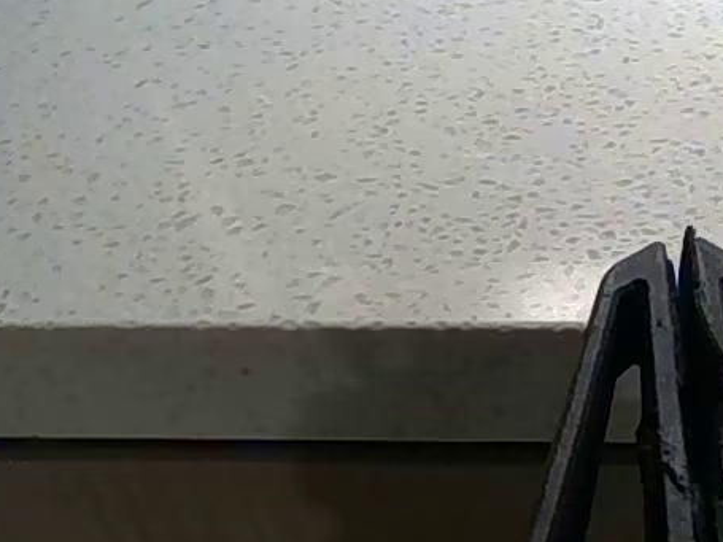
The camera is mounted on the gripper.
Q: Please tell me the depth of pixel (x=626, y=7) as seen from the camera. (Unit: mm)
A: Roughly 379 millimeters.
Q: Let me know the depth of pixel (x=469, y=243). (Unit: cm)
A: Roughly 27.4 centimeters.
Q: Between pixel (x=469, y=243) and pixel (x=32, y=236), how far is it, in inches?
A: Roughly 4.8 inches.
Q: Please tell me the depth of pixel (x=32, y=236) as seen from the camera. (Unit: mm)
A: Roughly 314 millimeters.
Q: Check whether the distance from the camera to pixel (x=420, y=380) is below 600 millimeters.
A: Yep.
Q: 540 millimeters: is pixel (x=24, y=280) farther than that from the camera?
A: Nope.
